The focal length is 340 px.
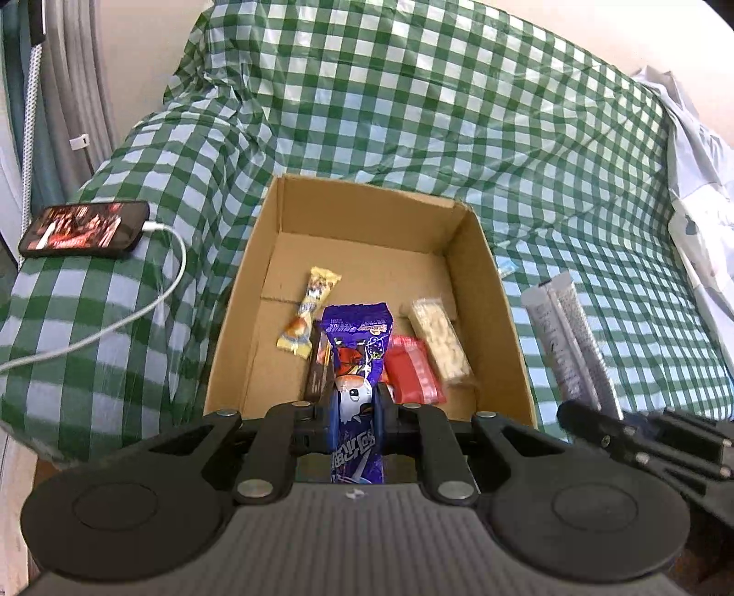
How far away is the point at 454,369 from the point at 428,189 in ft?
1.203

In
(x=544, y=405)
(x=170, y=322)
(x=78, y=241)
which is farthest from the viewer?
(x=544, y=405)

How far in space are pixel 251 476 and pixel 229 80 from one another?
27.38 inches

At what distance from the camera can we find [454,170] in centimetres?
58.8

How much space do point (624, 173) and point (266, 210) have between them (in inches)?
34.87

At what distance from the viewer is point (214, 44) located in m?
0.471

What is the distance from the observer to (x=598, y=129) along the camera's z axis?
0.575 m

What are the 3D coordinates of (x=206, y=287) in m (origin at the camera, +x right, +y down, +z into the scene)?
(-0.209, -0.027, 0.439)

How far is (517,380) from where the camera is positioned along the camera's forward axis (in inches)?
11.82

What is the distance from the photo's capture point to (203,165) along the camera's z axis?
0.428m

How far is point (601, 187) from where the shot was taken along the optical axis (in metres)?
0.651

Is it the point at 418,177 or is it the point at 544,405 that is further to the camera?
the point at 418,177

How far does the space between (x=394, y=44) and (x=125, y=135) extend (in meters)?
0.784

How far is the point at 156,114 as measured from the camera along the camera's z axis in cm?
45.0

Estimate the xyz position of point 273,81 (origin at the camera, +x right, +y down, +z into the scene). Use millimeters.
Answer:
(-161, -429, 535)

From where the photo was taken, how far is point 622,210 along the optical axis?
0.698 meters

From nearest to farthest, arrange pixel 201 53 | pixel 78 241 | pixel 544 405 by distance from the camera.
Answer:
pixel 78 241 → pixel 544 405 → pixel 201 53

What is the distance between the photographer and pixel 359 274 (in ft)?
1.560

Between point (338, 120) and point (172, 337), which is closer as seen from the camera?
point (172, 337)

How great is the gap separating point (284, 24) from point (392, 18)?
0.205 m

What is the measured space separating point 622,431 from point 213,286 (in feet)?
1.578

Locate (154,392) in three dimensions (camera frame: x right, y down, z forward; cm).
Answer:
(-19.7, 8.4, 28.2)

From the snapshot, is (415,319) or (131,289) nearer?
(131,289)
